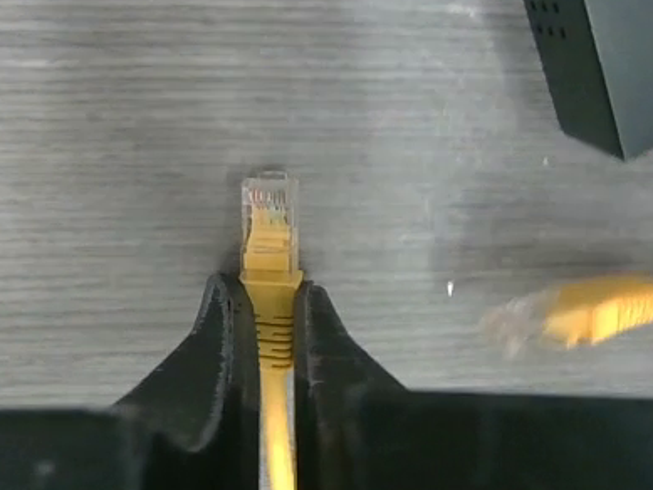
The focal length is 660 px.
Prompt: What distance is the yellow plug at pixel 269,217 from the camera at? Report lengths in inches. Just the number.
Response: 5.6

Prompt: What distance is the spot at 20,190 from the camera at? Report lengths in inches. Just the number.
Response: 5.4

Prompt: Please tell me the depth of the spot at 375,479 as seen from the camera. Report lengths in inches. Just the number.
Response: 1.3

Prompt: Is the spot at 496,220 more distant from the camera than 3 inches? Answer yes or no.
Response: yes

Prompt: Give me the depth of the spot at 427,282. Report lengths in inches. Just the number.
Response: 6.3

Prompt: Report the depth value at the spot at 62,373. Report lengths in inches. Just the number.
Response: 6.1

